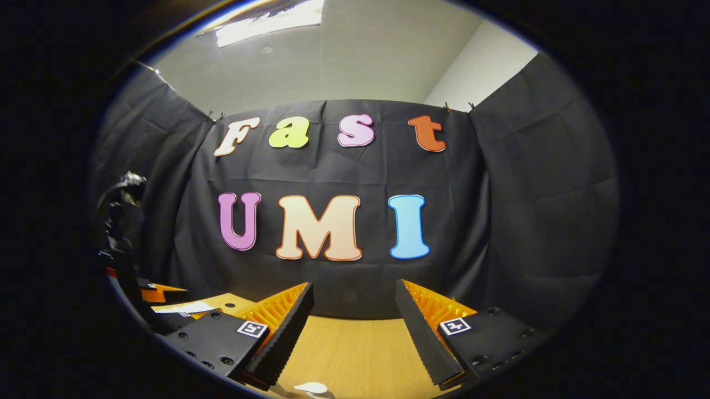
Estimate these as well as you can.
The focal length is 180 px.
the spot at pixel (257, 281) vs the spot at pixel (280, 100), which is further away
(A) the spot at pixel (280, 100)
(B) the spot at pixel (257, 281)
(A)
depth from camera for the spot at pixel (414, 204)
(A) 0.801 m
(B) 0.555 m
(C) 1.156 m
(A)
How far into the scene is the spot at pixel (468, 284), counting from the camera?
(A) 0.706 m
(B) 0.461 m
(A)
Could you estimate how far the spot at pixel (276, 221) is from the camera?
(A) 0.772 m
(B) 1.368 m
(A)
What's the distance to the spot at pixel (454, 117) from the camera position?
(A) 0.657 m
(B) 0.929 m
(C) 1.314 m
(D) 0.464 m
(B)
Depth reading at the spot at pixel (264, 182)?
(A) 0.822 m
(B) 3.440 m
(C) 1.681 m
(A)
